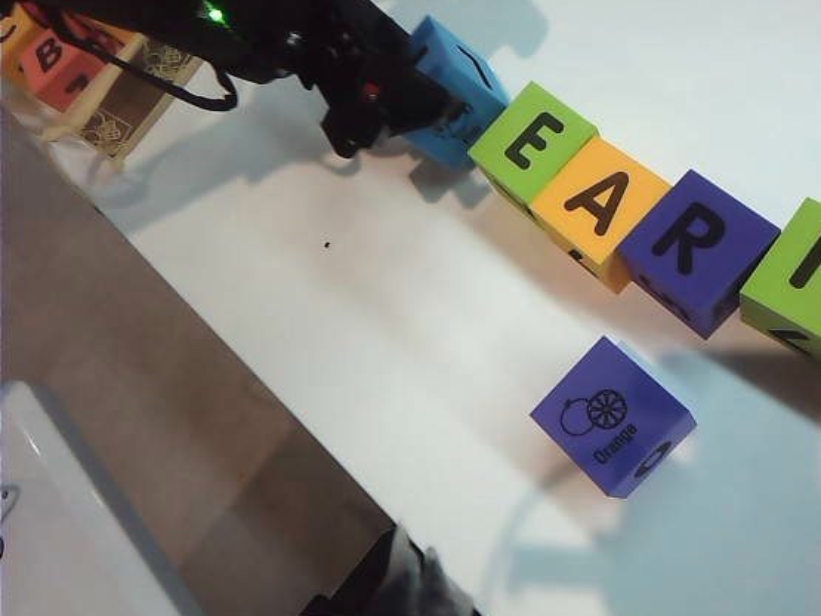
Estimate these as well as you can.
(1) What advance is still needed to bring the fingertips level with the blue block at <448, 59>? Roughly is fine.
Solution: 29 cm
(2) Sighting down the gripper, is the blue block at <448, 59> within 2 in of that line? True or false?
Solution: true
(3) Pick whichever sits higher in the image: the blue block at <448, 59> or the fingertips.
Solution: the blue block at <448, 59>
